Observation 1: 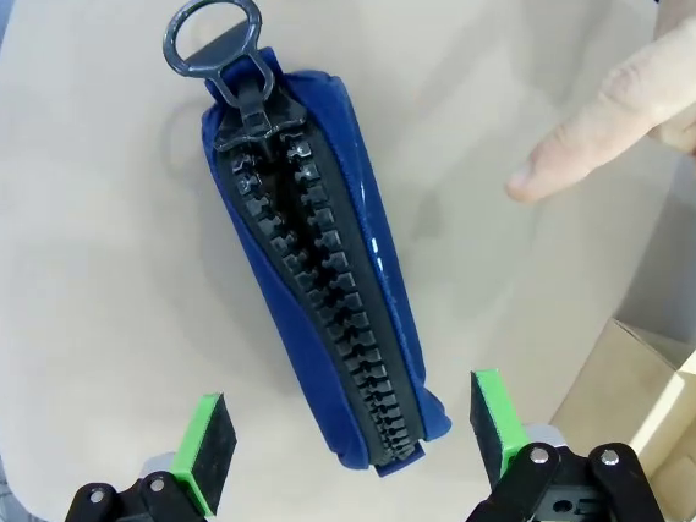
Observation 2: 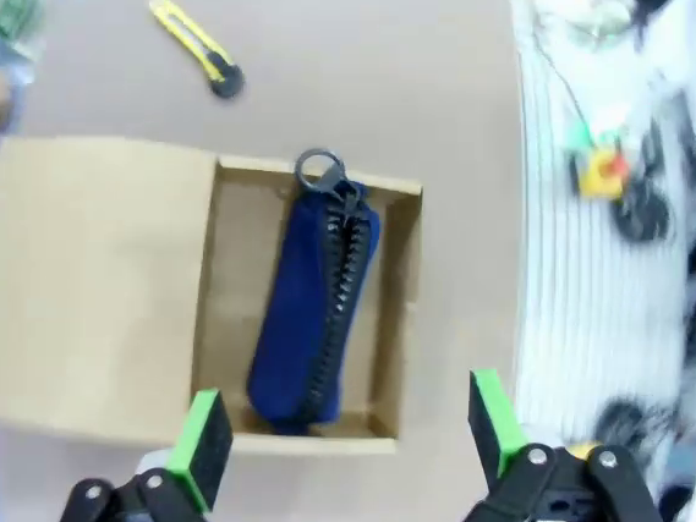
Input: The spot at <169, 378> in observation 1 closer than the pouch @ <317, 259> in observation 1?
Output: No
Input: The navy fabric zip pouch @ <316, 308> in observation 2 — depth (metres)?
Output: 0.35 m
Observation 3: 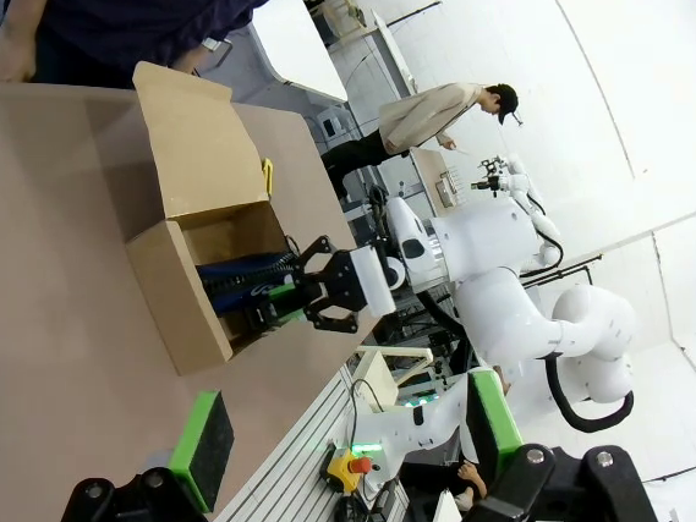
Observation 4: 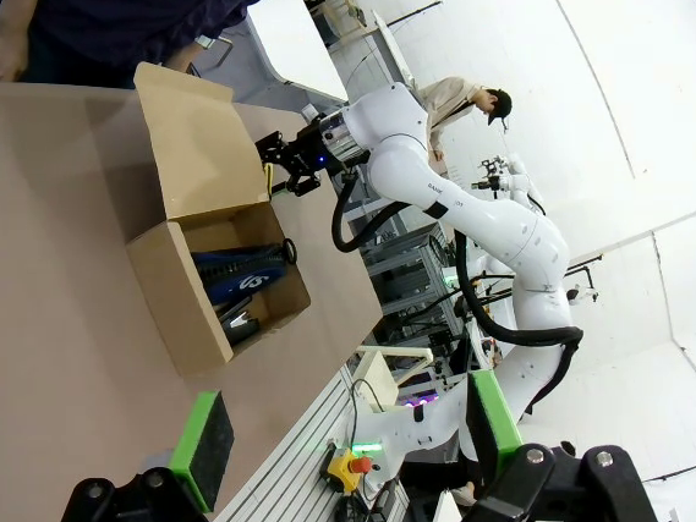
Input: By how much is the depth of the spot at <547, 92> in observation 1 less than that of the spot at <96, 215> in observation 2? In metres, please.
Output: 0.06 m
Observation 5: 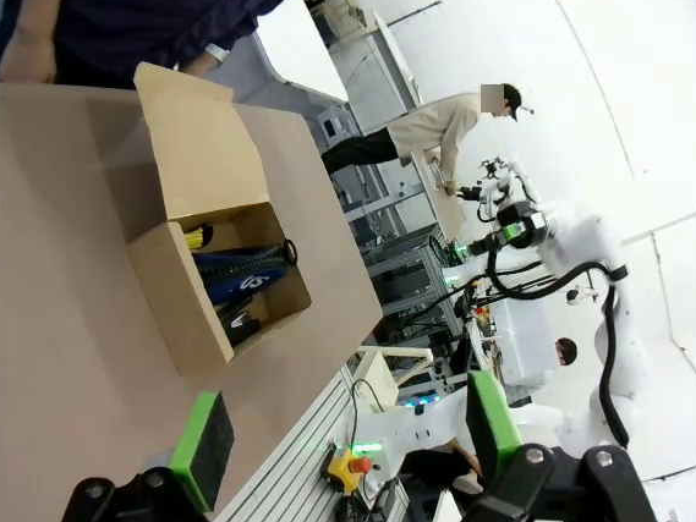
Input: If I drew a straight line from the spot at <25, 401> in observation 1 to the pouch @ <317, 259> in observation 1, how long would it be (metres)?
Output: 0.29 m
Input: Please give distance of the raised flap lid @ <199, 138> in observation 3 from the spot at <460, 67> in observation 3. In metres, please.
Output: 3.96 m
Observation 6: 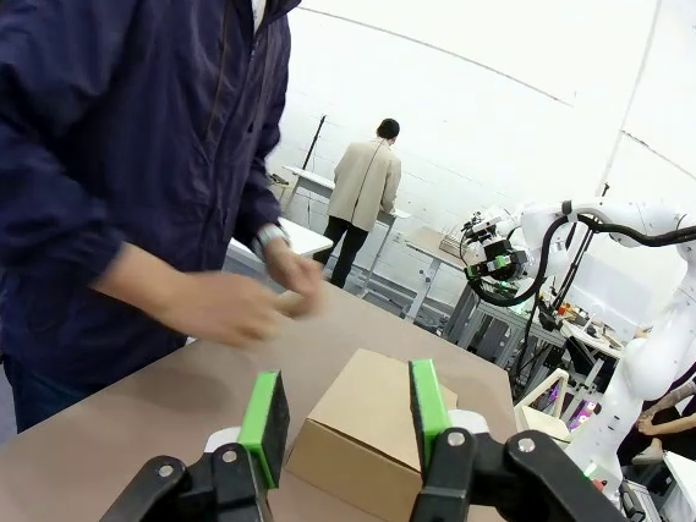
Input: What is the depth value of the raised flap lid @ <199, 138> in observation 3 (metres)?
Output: 0.56 m
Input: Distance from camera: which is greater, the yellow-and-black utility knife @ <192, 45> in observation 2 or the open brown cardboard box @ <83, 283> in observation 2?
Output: The yellow-and-black utility knife
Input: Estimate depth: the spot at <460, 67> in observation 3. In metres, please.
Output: 3.91 m
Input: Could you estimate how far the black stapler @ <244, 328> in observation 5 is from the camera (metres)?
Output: 0.66 m
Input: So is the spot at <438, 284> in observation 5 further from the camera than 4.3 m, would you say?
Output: No
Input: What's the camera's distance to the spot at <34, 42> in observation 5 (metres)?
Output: 0.44 m
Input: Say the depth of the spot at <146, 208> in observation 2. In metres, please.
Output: 0.32 m
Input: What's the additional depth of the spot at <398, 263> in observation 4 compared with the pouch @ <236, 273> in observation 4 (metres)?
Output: 2.28 m
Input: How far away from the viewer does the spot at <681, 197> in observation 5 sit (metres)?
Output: 3.35 m
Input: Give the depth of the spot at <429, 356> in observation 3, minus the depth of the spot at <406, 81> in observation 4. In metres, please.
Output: -1.64 m
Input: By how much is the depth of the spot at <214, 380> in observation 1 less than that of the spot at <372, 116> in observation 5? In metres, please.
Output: 4.01 m
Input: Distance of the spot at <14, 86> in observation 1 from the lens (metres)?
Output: 0.20 m
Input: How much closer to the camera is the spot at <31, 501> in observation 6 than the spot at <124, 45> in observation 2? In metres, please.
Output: 0.12 m
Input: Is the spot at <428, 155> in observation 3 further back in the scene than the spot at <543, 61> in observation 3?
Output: No
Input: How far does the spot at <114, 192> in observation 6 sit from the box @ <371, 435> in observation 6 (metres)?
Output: 0.40 m
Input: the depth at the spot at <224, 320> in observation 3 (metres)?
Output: 0.63 m
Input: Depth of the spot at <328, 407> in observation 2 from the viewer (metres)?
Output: 0.35 m
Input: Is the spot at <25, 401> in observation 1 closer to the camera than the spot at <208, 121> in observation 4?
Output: Yes
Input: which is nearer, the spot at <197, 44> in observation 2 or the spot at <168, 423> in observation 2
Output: The spot at <168, 423> in observation 2
